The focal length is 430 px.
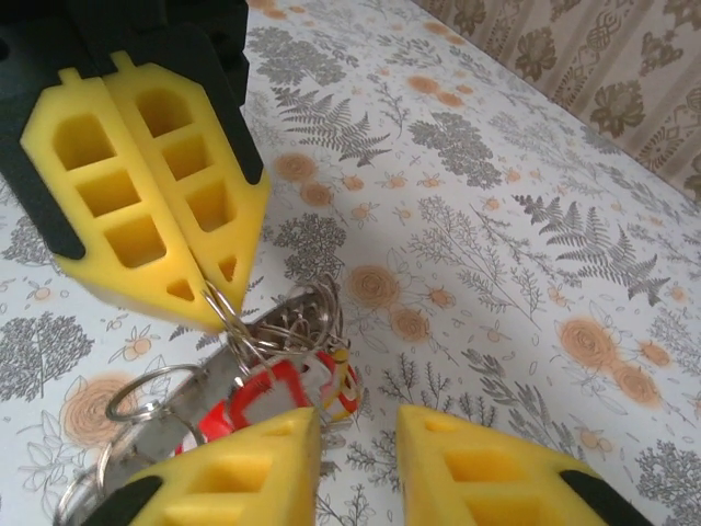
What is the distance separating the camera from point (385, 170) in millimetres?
422

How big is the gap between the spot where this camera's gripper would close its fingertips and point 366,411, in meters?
0.187

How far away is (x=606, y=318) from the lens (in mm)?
349

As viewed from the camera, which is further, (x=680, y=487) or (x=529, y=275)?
(x=529, y=275)

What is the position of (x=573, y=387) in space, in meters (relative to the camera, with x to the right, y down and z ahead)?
(0.158, 0.089, 0.304)

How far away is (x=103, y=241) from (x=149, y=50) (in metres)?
0.045

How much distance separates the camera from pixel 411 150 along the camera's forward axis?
449mm

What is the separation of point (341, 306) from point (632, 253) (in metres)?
0.292

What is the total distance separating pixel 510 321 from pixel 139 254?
29.0 cm

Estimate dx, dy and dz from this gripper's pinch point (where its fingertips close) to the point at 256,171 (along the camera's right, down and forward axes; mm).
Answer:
(-26, -59, 17)

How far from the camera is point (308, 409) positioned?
87 mm

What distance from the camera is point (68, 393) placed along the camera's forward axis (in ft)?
0.818

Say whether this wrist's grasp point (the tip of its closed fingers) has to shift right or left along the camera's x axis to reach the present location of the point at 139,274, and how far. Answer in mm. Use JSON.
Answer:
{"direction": "left", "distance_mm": 49}

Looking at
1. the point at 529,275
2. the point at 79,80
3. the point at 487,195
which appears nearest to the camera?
the point at 79,80

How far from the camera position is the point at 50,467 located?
0.225 m

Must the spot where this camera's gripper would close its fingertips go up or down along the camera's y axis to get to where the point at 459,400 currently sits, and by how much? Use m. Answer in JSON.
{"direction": "down", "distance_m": 0.056}

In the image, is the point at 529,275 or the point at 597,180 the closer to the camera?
the point at 529,275

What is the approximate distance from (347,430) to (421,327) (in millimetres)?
94

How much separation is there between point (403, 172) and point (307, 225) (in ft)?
0.404

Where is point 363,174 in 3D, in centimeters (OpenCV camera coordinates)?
(0.9, -8.5, 41.2)

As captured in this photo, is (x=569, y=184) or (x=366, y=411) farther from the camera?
(x=569, y=184)

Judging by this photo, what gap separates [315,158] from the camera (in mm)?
417

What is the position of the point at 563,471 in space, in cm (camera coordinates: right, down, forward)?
(3.1, 3.1, 6.2)

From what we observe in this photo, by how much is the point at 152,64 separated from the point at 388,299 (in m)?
0.252

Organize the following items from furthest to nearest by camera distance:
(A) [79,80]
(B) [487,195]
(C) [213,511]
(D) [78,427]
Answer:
(B) [487,195]
(D) [78,427]
(A) [79,80]
(C) [213,511]

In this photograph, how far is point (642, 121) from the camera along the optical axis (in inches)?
20.44

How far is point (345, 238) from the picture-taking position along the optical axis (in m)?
0.358
